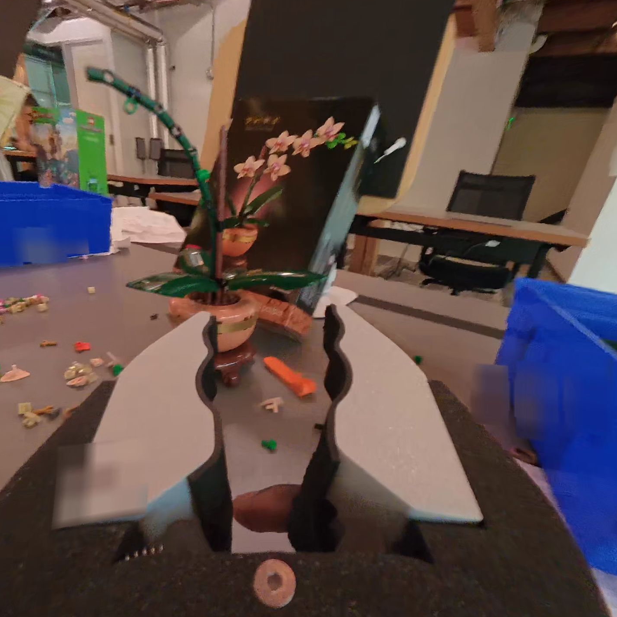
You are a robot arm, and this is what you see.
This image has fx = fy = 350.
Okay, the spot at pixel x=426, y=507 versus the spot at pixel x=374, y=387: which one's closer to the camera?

the spot at pixel x=426, y=507

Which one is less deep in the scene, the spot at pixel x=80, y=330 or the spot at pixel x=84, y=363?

the spot at pixel x=84, y=363

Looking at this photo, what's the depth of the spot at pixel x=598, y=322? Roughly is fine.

40cm

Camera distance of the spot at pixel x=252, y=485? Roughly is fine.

21cm

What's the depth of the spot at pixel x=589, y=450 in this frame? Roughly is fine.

21cm

